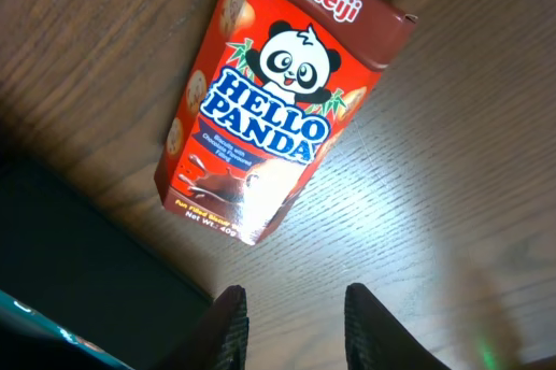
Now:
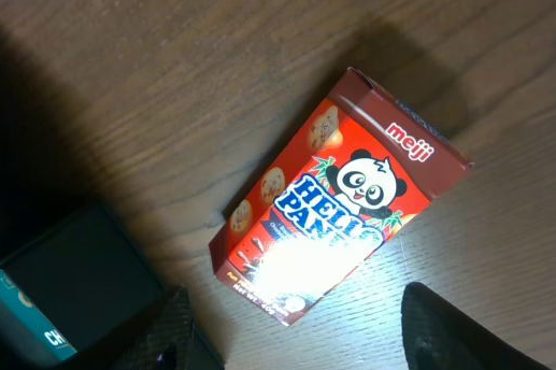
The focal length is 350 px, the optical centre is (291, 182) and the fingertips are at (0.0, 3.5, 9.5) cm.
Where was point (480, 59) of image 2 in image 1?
out of view
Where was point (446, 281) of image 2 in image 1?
[417, 169]
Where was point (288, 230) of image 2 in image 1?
[224, 139]
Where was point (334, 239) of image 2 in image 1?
[276, 138]
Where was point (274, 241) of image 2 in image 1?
[213, 154]
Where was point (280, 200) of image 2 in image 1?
[205, 105]
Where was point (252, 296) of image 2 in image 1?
[208, 221]
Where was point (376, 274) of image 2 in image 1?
[342, 177]
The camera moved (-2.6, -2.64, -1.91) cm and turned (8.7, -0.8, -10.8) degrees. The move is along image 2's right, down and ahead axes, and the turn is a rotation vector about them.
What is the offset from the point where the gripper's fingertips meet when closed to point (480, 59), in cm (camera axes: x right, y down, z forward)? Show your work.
Match in image 1: out of view, so can't triangulate
Estimated depth ≈ 17.7 cm
Right of the camera = (x − centre x) × depth ÷ focal length = (480 − 291) × 17.7 ÷ 350 = 9.6 cm
Down from the camera = (y − centre y) × depth ÷ focal length = (59 − 182) × 17.7 ÷ 350 = -6.2 cm
Offset = (right, down, depth) − fingertips = (9.6, -6.2, 17.7) − (0.0, 3.5, 9.5) = (9.6, -9.7, 8.2) cm
Between the fingers? no
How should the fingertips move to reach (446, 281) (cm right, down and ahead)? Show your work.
Match in image 1: (417, 169)
Lens distortion: small
With the camera's turn undone = (417, 169) rotated by (-8.7, 0.8, 10.8) degrees = (419, 247)
Parallax in y = 247 − 281 = -34 px
Pixels from centre = 247 − 182 = 65 px
Depth = (focal length × move down − pixels from centre × move ahead) ÷ parallax = (350 × (-2.64) − 65 × (-1.91)) ÷ (-34) = (-924 − (-124.15)) ÷ (-34) = -799.85 ÷ (-34) = 23.5 cm
Right of the camera = (x − centre x) × depth ÷ focal length = (446 − 291) × 23.5 ÷ 350 = 10.4 cm
Down from the camera = (y − centre y) × depth ÷ focal length = (281 − 182) × 23.5 ÷ 350 = 6.6 cm
Offset = (right, down, depth) − fingertips = (10.4, 6.6, 23.5) − (0.0, 3.5, 9.5) = (10.4, 3.1, 14.0) cm
Between the fingers? no
